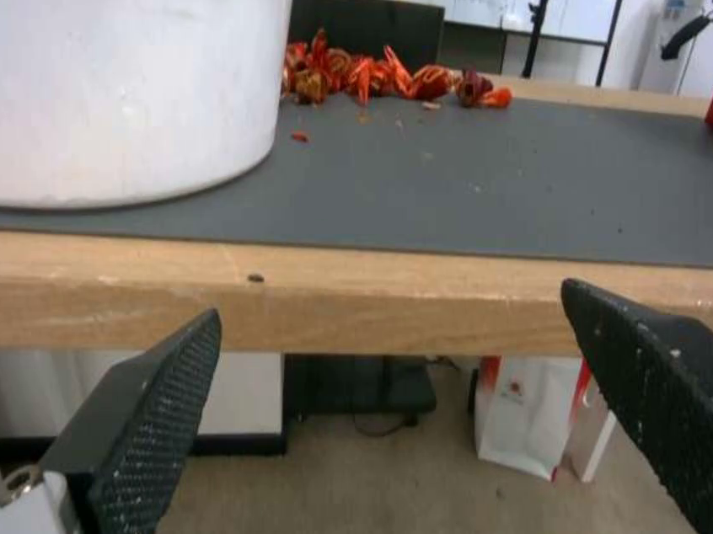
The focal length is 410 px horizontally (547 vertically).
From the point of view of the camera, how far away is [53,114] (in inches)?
5.98

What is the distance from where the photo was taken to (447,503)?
102.5cm

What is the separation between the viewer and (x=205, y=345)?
103 mm

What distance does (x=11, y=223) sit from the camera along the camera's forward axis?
0.163m

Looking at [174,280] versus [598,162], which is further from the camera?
[598,162]

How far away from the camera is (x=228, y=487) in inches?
39.53

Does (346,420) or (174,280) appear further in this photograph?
(346,420)

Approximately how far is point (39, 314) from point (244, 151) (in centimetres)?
10.4

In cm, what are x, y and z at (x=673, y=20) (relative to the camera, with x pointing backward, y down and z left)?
(-257.0, -116.5, -199.7)

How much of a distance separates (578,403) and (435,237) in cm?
106.3

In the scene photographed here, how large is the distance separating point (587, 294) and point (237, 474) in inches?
41.71

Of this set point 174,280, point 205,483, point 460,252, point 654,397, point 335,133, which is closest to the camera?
point 654,397

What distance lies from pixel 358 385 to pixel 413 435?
0.190m

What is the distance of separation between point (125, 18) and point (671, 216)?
0.307 metres

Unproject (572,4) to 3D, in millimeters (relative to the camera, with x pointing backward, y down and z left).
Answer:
(-2453, -1183, -1298)

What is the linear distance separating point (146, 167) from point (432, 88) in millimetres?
374

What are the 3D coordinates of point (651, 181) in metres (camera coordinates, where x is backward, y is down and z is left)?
(-0.315, -0.050, -0.228)

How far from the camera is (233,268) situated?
0.519 feet

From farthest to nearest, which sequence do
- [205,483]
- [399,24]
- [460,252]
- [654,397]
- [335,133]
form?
[205,483]
[399,24]
[335,133]
[460,252]
[654,397]

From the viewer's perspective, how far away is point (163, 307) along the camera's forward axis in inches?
5.87

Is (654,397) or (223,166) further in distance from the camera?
(223,166)

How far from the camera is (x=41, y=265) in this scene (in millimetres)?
146

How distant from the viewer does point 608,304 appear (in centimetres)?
10.4
